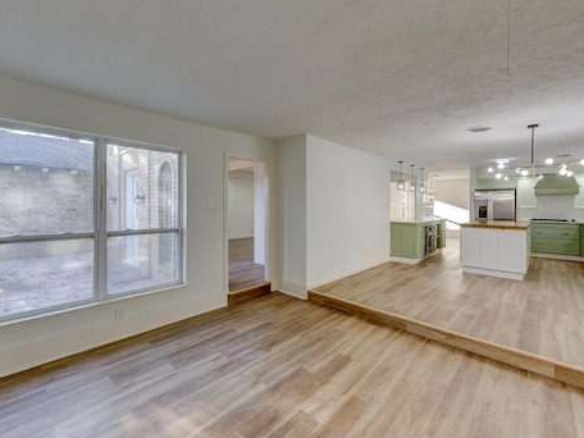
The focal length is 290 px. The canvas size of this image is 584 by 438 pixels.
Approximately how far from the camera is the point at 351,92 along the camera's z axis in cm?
289

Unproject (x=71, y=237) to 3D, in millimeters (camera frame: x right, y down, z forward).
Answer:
(-2318, 192, 3010)

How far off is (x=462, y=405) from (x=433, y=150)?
16.0 feet

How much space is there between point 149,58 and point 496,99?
341cm

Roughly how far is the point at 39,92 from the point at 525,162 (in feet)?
31.4

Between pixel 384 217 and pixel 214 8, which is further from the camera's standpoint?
pixel 384 217

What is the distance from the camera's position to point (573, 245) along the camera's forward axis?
22.7 feet

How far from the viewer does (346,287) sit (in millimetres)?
4817

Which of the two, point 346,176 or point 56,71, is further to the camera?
point 346,176

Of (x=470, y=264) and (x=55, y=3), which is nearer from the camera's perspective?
(x=55, y=3)

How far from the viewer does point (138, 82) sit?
8.62 feet

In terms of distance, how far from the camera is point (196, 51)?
2.11m

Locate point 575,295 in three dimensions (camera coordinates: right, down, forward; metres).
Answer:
(4.32, 1.15, 4.36)

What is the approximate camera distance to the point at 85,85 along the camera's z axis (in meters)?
2.69

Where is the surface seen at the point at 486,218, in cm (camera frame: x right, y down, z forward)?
(574, -3, 841)

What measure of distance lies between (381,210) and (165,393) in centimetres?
560

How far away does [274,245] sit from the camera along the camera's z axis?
5.02 metres

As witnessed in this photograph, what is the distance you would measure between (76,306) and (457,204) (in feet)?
40.5

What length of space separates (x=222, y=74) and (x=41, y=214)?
89.4 inches

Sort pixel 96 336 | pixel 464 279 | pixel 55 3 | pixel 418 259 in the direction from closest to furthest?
pixel 55 3, pixel 96 336, pixel 464 279, pixel 418 259

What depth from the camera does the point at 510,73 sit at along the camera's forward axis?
246 cm

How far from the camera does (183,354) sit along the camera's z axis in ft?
9.66

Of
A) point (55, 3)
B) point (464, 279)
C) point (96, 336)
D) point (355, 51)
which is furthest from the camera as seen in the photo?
point (464, 279)
